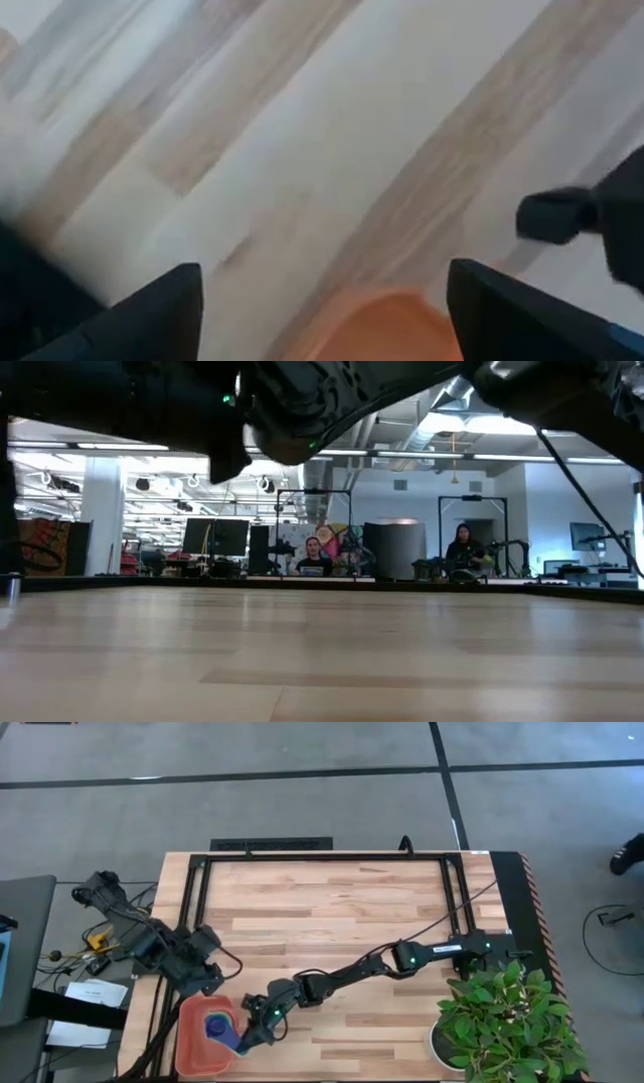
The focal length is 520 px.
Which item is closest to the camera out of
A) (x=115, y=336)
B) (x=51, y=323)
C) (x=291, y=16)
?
(x=115, y=336)

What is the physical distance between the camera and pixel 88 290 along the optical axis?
29.8cm

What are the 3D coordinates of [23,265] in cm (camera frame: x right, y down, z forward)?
(-16.6, 4.7, 27.1)

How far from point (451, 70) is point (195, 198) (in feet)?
0.583

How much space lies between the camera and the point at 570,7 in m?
0.344

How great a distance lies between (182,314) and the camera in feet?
0.285

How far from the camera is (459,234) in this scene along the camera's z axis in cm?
33.9

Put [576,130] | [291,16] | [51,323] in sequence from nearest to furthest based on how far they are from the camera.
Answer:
[51,323] → [291,16] → [576,130]

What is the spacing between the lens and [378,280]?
1.087ft

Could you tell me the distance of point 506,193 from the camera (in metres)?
0.343

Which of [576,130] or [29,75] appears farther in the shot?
[576,130]

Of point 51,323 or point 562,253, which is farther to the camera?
point 562,253

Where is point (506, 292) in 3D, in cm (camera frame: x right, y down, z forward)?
(3.1, 1.9, 9.0)

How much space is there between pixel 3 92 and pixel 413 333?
289 mm

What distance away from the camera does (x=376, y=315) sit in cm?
32.9

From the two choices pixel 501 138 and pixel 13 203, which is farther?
pixel 501 138

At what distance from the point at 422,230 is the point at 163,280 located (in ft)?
0.852

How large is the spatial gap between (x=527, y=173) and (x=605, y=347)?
292 mm

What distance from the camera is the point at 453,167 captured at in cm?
33.6

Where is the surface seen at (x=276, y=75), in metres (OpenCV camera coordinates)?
(-0.028, -0.063, 0.313)

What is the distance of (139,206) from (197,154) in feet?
0.152

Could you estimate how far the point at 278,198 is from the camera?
317mm

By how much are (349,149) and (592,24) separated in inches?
6.96
